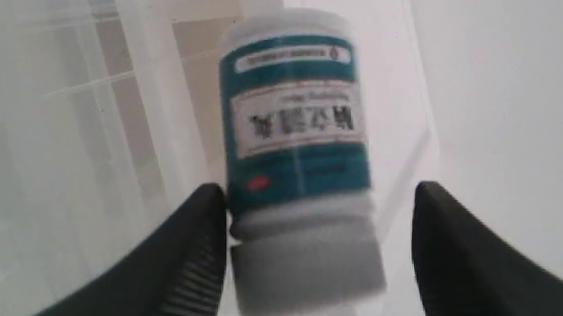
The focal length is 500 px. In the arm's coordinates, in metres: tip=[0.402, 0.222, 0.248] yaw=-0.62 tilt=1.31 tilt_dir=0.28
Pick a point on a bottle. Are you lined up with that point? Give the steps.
Bottle: pixel (297, 172)
Going straight down, the gripper lands at: (322, 218)
Gap right in the image ≈ -0.017 m
Gap up in the image ≈ 0.006 m
Image right, in the arm's axes = (cos(yaw), sin(yaw)) = (cos(-0.62), sin(-0.62)) = (0.814, -0.581)
Image up, in the arm's axes = (-sin(yaw), cos(yaw)) = (0.581, 0.814)
Move = gap right × image right + gap up × image up = -0.017 × (0.814, -0.581) + 0.006 × (0.581, 0.814) = (-0.010, 0.015) m
Goal = tip + move = (0.402, 0.222) + (-0.010, 0.015) = (0.392, 0.237) m
Distance to move = √((-0.010)² + 0.015²) = 0.018 m
Lined up (within 0.02 m)? 0.018 < 0.02, so yes
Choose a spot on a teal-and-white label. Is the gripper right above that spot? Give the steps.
Teal-and-white label: pixel (295, 114)
Going straight down, the gripper lands at: (322, 218)
Gap right in the image ≈ -0.021 m
Gap up in the image ≈ 0.018 m
Image right, in the arm's axes = (cos(yaw), sin(yaw)) = (cos(-0.62), sin(-0.62)) = (0.814, -0.581)
Image up, in the arm's axes = (-sin(yaw), cos(yaw)) = (0.581, 0.814)
Move = gap right × image right + gap up × image up = -0.021 × (0.814, -0.581) + 0.018 × (0.581, 0.814) = (-0.007, 0.027) m
Goal = tip + move = (0.402, 0.222) + (-0.007, 0.027) = (0.395, 0.249) m
Distance to move = √((-0.007)² + 0.027²) = 0.028 m
Lined up (within 0.02 m)? 0.028 ≥ 0.02, so no
